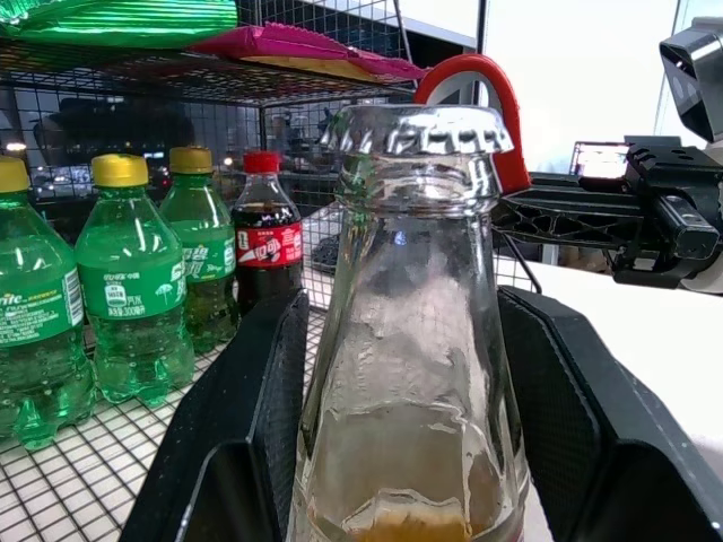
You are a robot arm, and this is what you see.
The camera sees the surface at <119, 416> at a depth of 29.3cm.
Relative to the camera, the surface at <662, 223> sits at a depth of 15.8cm.
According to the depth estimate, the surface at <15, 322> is 23.4cm from the camera.
